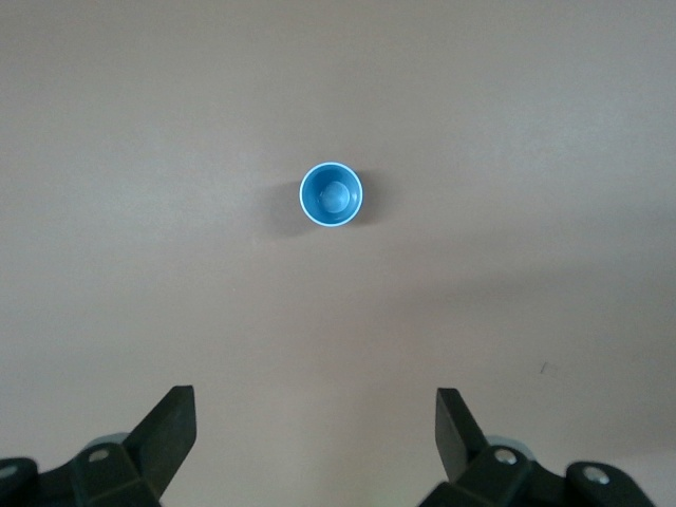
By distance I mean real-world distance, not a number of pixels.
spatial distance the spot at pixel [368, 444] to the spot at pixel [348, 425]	46 mm
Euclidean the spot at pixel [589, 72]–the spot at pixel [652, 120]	119 mm
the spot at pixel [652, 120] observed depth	598 mm
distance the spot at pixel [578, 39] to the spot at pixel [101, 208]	737 mm
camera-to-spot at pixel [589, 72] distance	589 mm
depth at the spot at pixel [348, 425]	646 mm
